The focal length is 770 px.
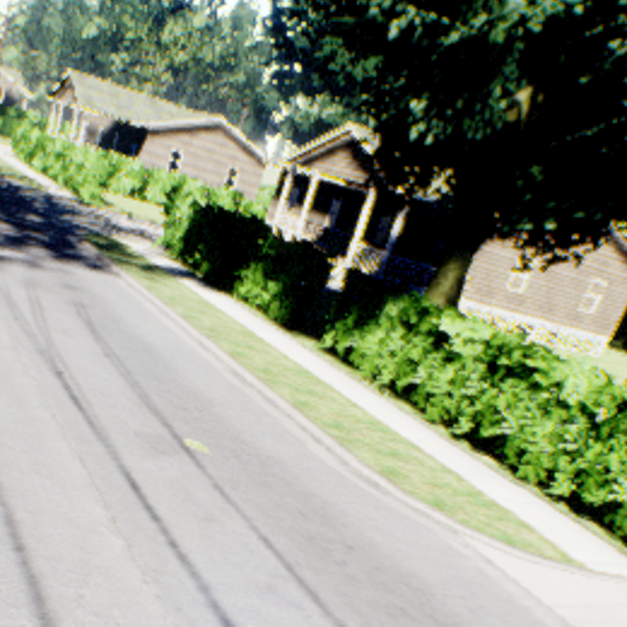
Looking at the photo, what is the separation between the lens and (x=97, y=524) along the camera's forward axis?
6897mm

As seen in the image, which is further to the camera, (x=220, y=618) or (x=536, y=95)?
(x=536, y=95)

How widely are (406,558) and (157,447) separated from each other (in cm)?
330

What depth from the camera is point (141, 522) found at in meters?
7.25

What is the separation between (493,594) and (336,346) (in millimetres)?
10289

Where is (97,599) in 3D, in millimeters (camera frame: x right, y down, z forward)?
(-1713, 2276, 5687)

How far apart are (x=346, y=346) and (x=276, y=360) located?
2323 millimetres

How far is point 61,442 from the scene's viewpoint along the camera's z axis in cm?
853

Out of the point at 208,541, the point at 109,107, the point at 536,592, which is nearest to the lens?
the point at 208,541

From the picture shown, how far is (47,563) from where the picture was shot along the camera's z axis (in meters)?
5.93

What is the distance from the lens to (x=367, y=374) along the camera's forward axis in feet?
57.5

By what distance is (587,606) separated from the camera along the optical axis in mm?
9080

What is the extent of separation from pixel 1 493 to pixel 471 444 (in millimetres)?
10266

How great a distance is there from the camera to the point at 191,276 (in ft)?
80.4

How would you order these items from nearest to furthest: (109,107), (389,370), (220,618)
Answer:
(220,618) → (389,370) → (109,107)

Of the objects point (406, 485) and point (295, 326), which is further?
point (295, 326)

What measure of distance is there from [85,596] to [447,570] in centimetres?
457

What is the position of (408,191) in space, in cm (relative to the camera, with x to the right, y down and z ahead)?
(219, -282, 2097)

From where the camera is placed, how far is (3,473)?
7.24m

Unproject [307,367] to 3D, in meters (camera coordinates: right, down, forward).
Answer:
(-0.20, 1.24, 16.69)

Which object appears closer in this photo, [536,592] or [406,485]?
[536,592]

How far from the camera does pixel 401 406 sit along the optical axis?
1649 centimetres

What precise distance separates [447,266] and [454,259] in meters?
0.21
